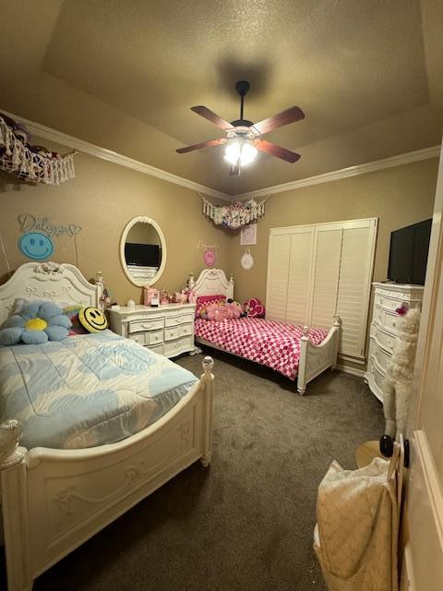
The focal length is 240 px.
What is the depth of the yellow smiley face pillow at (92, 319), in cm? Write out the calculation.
Opposite edges: (78, 319), (107, 319)
Physical size ≈ 30.4 cm
Apparent size = 107 − 78 = 29 px
Distance = focal length × physical size ÷ apparent size = 240 × 30.4 ÷ 29 = 251.6 cm
